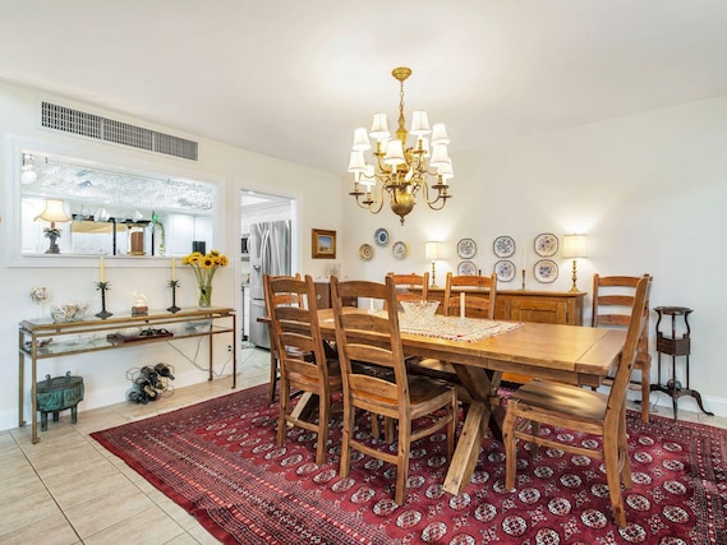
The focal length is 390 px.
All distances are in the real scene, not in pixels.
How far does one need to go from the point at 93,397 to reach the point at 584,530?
3620 millimetres

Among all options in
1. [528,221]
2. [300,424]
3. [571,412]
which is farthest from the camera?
[528,221]

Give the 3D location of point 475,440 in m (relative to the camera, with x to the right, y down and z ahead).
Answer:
(0.62, 0.92, 2.12)

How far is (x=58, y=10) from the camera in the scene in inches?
80.7

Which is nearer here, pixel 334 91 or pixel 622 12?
pixel 622 12

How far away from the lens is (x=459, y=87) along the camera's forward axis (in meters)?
2.89

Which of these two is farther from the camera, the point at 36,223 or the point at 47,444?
the point at 36,223

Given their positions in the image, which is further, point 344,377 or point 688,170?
point 688,170

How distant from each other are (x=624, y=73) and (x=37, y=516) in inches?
168

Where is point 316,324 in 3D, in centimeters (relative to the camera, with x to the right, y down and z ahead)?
(-27, 30, 222)

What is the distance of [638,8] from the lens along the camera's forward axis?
1.97 meters

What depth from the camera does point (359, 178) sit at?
2862mm

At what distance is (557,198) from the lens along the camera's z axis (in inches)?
153

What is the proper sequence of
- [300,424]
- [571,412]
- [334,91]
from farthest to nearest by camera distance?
[334,91], [300,424], [571,412]

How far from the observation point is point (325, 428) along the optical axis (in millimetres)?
2279

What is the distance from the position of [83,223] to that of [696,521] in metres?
4.66

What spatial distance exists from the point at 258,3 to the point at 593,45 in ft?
6.36

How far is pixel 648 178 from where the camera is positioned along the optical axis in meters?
3.39

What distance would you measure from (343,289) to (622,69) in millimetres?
2451

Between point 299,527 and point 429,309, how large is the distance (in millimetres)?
1421

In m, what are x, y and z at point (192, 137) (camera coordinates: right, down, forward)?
(-1.72, -1.36, 3.94)

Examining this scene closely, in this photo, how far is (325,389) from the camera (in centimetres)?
230

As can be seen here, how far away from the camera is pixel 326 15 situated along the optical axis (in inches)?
81.2
